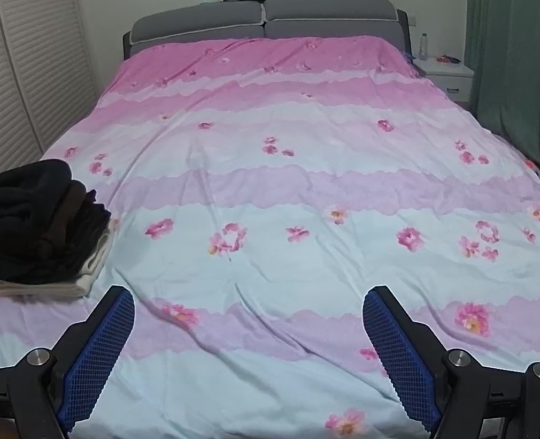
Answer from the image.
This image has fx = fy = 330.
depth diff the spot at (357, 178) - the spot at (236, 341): 277mm
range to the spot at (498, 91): 1608mm
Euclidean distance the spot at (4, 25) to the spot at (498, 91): 2938mm
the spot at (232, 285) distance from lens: 614mm
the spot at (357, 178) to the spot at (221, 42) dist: 1239mm
